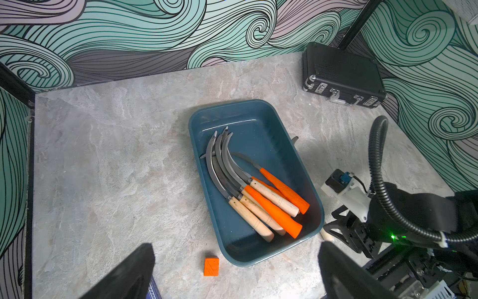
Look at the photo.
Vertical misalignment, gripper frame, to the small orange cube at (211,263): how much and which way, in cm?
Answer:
26 cm down
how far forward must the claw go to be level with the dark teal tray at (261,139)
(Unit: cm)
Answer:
40 cm
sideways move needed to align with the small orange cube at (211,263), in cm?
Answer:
5 cm to the left
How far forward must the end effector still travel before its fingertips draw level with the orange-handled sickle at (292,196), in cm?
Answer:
26 cm
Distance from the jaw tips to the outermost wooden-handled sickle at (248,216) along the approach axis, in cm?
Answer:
23 cm
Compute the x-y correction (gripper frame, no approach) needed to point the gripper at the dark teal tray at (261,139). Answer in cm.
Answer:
8 cm to the right / 11 cm down
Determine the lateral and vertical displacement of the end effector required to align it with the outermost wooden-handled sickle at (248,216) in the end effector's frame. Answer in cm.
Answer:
3 cm to the right / 23 cm down
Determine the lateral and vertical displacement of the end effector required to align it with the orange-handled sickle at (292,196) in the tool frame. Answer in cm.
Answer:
14 cm to the right / 20 cm down
